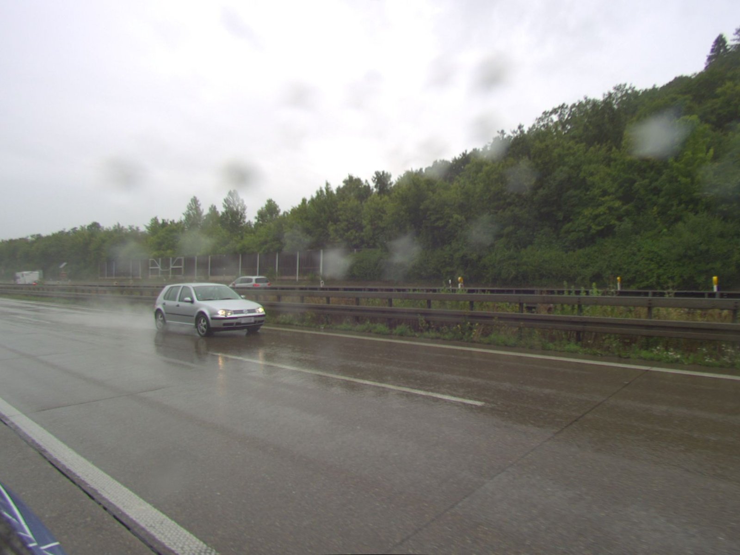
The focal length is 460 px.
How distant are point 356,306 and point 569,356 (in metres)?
6.79

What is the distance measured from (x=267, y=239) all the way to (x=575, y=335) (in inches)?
2094

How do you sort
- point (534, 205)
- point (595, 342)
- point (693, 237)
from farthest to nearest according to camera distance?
point (534, 205)
point (693, 237)
point (595, 342)

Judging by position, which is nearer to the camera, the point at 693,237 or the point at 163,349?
the point at 163,349

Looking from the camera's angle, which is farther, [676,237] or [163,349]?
[676,237]

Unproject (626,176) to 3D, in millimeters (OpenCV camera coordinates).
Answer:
(19443, -7455, 34662)

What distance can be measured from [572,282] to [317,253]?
93.9ft

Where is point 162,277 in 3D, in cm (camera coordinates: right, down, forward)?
(-3478, -6, 7795)

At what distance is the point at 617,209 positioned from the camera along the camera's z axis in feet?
105

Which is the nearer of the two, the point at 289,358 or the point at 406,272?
the point at 289,358

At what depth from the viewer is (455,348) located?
11.1 metres

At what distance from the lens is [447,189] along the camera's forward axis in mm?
50258

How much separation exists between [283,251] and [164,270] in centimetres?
3194

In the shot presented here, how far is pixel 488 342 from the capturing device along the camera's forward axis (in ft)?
36.7

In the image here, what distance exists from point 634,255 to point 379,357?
24.4 meters

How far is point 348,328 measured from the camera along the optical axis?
13.8 metres

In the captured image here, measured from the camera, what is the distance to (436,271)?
4144 cm

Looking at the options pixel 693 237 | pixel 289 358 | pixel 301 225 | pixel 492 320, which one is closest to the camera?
pixel 492 320

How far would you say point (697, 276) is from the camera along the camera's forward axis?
27575 millimetres

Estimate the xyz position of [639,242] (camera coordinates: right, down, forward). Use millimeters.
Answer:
(18586, -2357, 31493)

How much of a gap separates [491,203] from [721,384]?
116 feet

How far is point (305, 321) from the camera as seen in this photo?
1488 cm

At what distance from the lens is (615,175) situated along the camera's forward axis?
1401 inches
